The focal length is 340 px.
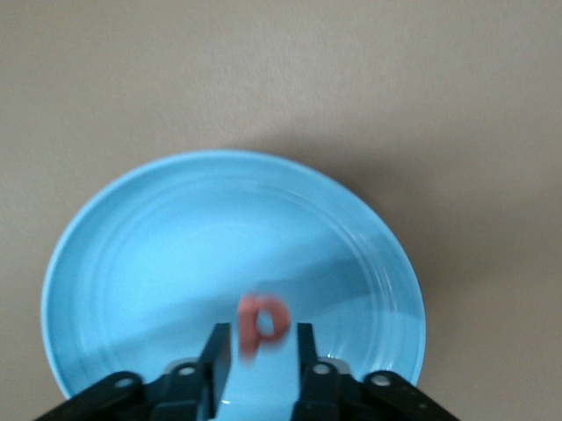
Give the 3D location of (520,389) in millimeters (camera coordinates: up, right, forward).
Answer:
(-109, 146, 209)

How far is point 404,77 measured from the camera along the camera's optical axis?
16.9 cm

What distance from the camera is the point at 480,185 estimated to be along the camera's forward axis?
0.593 ft

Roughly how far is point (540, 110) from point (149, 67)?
19.9cm

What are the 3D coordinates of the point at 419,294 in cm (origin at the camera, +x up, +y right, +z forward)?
(-4.0, 6.9, 17.1)

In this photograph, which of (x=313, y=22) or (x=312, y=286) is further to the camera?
(x=312, y=286)

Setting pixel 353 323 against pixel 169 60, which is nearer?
pixel 169 60

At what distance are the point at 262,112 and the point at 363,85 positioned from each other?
0.175ft

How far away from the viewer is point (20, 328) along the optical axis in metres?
0.209

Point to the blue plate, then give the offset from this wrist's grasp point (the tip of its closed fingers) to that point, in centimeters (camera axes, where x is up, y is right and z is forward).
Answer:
(133,246), offset (4.5, -7.1, 1.8)

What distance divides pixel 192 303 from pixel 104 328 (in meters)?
0.050

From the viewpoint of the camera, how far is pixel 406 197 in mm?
184

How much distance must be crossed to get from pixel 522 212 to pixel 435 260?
52mm

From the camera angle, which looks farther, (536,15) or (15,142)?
(15,142)

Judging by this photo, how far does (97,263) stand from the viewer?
0.178 metres

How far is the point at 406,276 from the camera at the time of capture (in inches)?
6.79

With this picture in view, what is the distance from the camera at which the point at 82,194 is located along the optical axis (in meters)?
0.188

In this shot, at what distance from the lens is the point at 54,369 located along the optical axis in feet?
0.573
